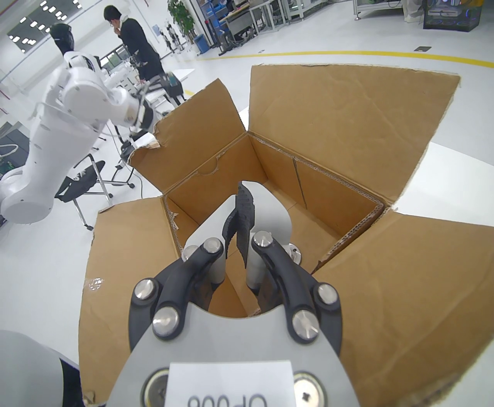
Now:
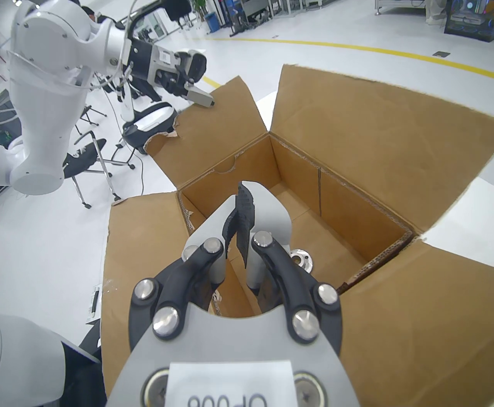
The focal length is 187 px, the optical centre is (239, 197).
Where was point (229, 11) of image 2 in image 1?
[216, 32]
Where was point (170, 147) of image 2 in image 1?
[153, 155]
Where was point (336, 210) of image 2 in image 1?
[317, 198]
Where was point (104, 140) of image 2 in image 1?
[103, 162]
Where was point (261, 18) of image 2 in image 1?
[247, 35]
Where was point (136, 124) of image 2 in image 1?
[133, 144]
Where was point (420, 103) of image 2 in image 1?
[368, 75]
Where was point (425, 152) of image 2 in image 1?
[381, 121]
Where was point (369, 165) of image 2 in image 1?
[335, 145]
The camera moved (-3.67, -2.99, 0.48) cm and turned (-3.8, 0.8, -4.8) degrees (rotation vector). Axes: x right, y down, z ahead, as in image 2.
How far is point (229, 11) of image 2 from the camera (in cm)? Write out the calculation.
Same point in image 1: (216, 32)
Lens distortion: too large to triangulate
Depth ≈ 438.3 cm
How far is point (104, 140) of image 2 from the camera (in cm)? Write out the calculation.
Same point in image 1: (103, 162)
Lens distortion: small
With the camera's turn undone = (103, 162) rotated by (3.8, -0.8, 4.8) degrees = (101, 137)
Disparity in x = 101 - 104 = -3 px, too small to triangulate
Depth ≈ 181.8 cm
